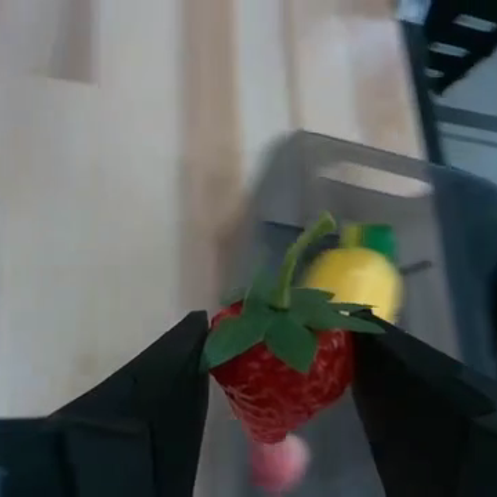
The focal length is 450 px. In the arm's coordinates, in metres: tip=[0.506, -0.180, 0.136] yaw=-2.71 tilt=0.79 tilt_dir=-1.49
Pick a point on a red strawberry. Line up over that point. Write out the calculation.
Red strawberry: at (282, 373)
Spot straight below the gripper: (276, 330)
Gap right in the picture ≈ -0.007 m
Gap up in the picture ≈ -0.012 m
Picture right, in the arm's axes = (cos(yaw), sin(yaw)) = (cos(-2.71), sin(-2.71)) = (-0.908, -0.418)
Picture up, in the arm's axes = (-sin(yaw), cos(yaw)) = (0.418, -0.908)
Move = gap right × picture right + gap up × picture up = -0.007 × (-0.908, -0.418) + (-0.012) × (0.418, -0.908) = (0.001, 0.014) m
Target = tip + move = (0.506, -0.180) + (0.001, 0.014) = (0.507, -0.166) m
Length of the move = √(0.001² + 0.014²) = 0.014 m
Lined up to begin with (within 0.02 m)? 0.014 < 0.02, so yes
